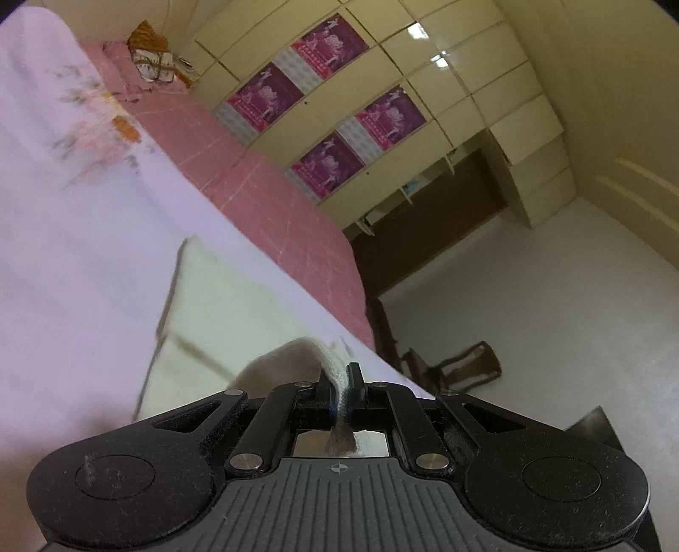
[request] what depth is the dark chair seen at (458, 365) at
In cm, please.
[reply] Approximately 260.4 cm.
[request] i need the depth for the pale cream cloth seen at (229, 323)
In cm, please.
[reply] I'd estimate 32.4 cm.
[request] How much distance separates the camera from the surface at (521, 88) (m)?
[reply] 1.979 m, roughly.
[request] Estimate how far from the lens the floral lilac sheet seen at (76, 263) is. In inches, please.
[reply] 7.6 in, roughly.
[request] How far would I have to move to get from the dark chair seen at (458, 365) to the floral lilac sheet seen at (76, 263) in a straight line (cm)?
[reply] Around 279.1 cm, point to point.
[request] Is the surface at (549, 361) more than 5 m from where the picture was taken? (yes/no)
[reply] no
